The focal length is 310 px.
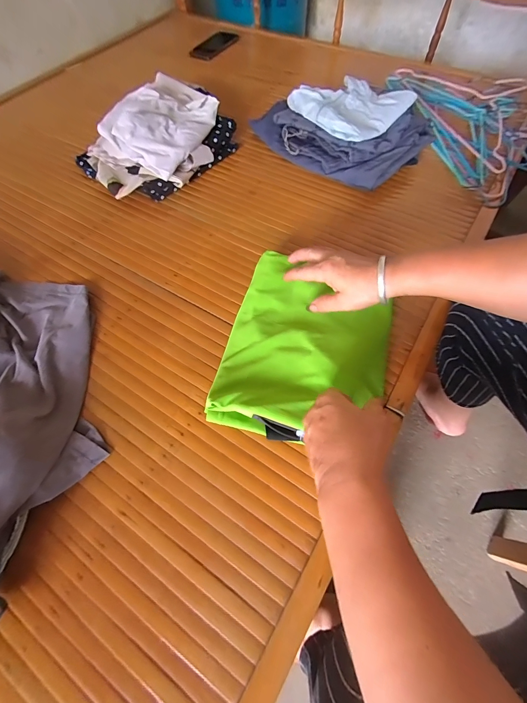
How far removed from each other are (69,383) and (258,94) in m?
0.802

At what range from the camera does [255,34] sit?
91.9cm

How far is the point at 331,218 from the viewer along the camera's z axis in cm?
53.8

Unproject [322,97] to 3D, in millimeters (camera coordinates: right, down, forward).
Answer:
(113, -483, 586)

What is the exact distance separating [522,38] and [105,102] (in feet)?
4.485

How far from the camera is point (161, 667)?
0.925 feet

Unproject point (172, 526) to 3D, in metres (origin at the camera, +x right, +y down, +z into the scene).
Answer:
(-0.099, 0.189, 0.332)

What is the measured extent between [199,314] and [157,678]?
39.3 centimetres

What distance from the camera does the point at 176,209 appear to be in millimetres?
566

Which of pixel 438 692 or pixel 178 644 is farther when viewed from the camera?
pixel 178 644

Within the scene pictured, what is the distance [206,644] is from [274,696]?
71mm

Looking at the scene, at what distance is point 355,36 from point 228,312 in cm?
146.4

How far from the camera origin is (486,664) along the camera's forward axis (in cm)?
16.4

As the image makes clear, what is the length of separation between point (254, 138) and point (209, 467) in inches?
25.98

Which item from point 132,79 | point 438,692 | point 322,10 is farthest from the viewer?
point 322,10

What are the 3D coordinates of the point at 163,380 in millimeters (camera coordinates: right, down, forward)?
(-132, 39, 409)

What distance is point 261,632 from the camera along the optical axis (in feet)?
0.949

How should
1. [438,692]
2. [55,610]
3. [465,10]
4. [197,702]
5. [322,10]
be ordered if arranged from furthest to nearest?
1. [322,10]
2. [465,10]
3. [55,610]
4. [197,702]
5. [438,692]

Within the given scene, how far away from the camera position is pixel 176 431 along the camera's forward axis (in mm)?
375

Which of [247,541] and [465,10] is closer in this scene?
[247,541]

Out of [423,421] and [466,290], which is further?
[423,421]

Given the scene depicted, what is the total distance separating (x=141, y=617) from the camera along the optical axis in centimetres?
29.8

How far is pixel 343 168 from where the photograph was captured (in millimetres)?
563
